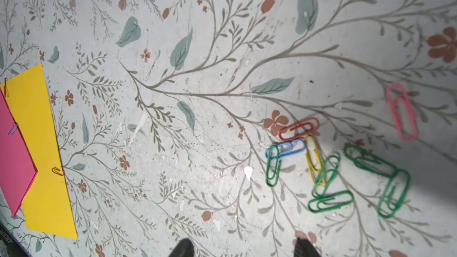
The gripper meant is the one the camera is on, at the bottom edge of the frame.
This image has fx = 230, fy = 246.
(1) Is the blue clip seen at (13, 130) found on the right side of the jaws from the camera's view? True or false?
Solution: false
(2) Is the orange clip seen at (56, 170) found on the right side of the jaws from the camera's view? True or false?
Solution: false
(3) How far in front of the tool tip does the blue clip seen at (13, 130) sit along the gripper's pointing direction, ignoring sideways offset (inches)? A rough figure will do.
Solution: About 9 inches.
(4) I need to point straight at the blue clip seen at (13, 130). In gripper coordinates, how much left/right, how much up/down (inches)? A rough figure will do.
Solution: Go 13 inches left and 3 inches down.
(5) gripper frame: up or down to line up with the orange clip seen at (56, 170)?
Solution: Go down.
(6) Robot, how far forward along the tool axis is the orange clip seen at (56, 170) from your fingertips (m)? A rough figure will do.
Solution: I'd say 0.17 metres.
